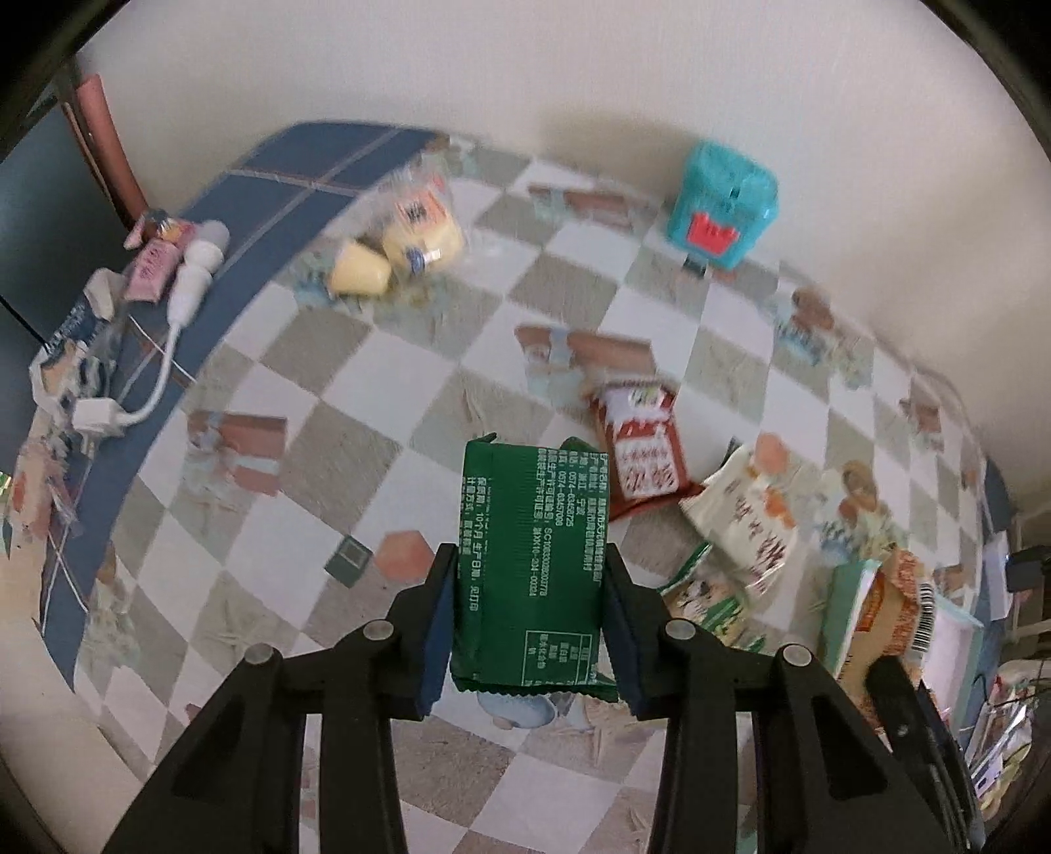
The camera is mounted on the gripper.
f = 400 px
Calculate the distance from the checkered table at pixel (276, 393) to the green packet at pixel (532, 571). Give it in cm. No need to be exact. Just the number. 22
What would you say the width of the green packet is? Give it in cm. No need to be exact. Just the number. 4
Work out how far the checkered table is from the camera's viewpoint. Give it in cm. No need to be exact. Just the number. 23
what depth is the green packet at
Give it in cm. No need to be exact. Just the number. 10
